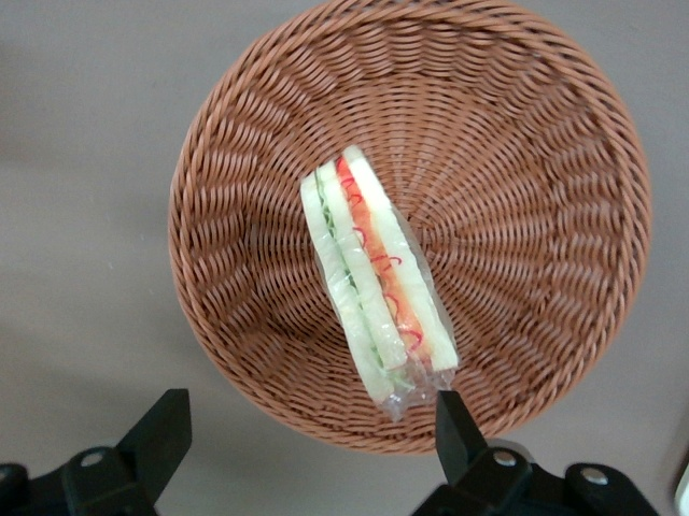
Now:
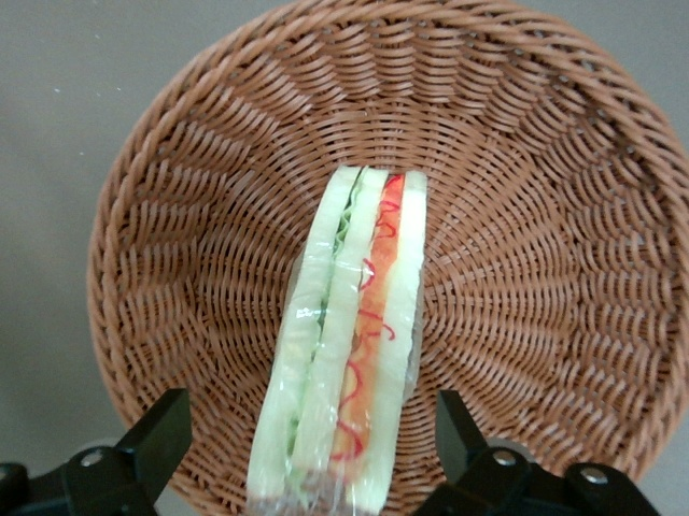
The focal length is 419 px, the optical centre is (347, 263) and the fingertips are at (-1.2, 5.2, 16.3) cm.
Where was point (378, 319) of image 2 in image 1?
[385, 257]
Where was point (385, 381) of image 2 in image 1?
[411, 289]
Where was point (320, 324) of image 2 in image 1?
[352, 285]
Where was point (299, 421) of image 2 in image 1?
[376, 346]
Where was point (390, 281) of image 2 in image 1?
[376, 229]
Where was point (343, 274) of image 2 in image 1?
[346, 246]
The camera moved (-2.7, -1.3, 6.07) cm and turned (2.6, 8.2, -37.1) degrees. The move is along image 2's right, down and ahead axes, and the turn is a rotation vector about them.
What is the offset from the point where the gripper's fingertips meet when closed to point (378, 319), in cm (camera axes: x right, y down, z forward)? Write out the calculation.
Match in image 1: (385, 257)
Lens distortion: small
Without the rotation = (385, 257) rotated by (-2.6, -8.2, 37.1) degrees = (319, 280)
Parallax in x = 319 − 378 = -59 px
Pixels from centre = 319 − 347 = -28 px
Depth = (focal length × move right − pixels from centre × move ahead) / parallax = (419 × (-2.7) − (-28) × 6.07) / (-59) = (-1131.3 − (-169.96)) / (-59) = -961.34 / (-59) = 16.3 cm
Right of the camera = (x − centre x) × depth / focal length = (378 − 347) × 16.3 / 419 = 1.2 cm
Down from the camera = (y − centre y) × depth / focal length = (319 − 263) × 16.3 / 419 = 2.2 cm
Offset = (right, down, depth) − fingertips = (1.2, 2.2, 16.3) − (-1.2, 5.2, 16.3) = (2.4, -3.0, 0.0) cm
Between the fingers? no
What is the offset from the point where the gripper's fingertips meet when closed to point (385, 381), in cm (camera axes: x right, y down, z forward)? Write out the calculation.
Match in image 1: (411, 289)
Lens distortion: small
Without the rotation = (411, 289) rotated by (-2.6, -8.2, 37.1) degrees = (320, 321)
Parallax in x = 320 − 385 = -65 px
Pixels from centre = 320 − 347 = -27 px
Depth = (focal length × move right − pixels from centre × move ahead) / parallax = (419 × (-2.7) − (-27) × 6.07) / (-65) = (-1131.3 − (-163.89)) / (-65) = -967.41 / (-65) = 14.9 cm
Right of the camera = (x − centre x) × depth / focal length = (385 − 347) × 14.9 / 419 = 1.4 cm
Down from the camera = (y − centre y) × depth / focal length = (381 − 263) × 14.9 / 419 = 4.2 cm
Offset = (right, down, depth) − fingertips = (1.4, 4.2, 14.9) − (-1.2, 5.2, 16.3) = (2.6, -1.0, -1.4) cm
Between the fingers? maybe
